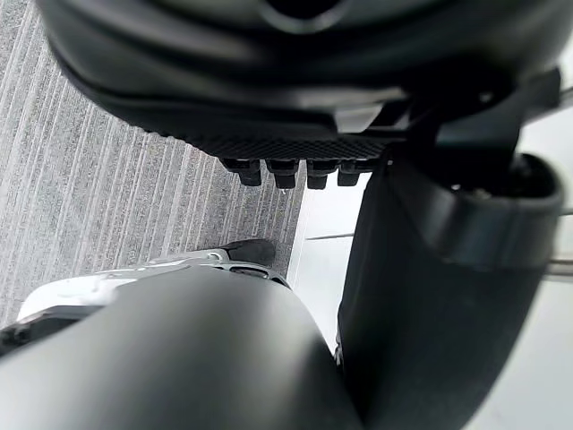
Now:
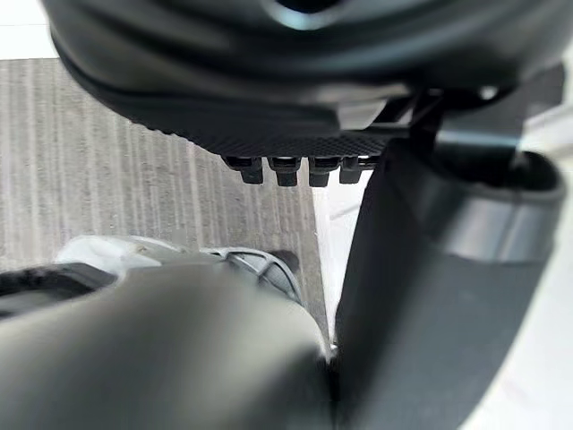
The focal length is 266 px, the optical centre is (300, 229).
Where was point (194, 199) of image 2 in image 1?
[181, 176]
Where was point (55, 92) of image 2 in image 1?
hidden
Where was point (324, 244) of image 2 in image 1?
[294, 261]
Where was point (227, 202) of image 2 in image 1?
[213, 189]
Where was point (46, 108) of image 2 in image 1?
hidden
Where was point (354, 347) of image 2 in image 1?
on the gripper
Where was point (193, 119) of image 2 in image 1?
on the gripper
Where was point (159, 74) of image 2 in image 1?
on the gripper
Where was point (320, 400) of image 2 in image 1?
on the gripper
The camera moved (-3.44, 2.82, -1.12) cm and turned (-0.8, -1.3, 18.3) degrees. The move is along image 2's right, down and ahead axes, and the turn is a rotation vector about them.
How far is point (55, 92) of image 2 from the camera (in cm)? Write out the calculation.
Match in image 1: hidden, so can't triangulate
Depth by eye: about 56.8 cm
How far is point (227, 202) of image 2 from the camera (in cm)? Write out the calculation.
Match in image 1: (213, 189)
Lens distortion: small
Without the rotation = (213, 189) rotated by (0.8, 1.3, -18.3) degrees = (211, 214)
Disparity in x = 211 - 227 = -16 px
Pixels from centre = 211 - 300 = -89 px
Depth = (focal length * move right - pixels from centre * move ahead) / disparity = (266 * (-3.44) - (-89) * (-1.12)) / (-16) = (-915.04 - 99.68) / (-16) = -1014.72 / (-16) = 63.4 cm
